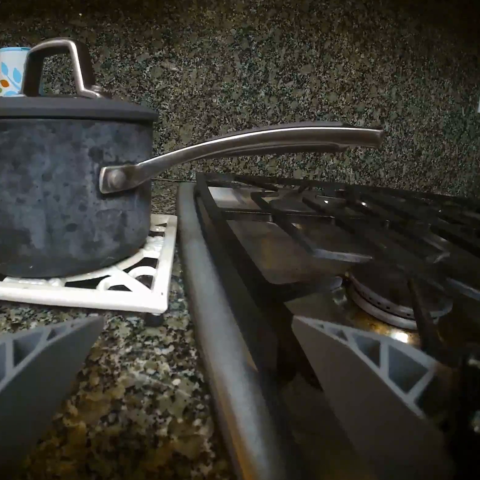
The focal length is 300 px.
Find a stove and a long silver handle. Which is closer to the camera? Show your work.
Stove: pixel (310, 265), depth ≈ 23.1 cm
Long silver handle: pixel (294, 136), depth ≈ 17.0 cm
Depths: 17.0 < 23.1
Closer: long silver handle
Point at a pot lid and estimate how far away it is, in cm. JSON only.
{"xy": [41, 107], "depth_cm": 13.8}
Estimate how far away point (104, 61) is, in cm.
50.6
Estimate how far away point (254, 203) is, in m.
0.37
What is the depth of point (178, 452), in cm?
11.0
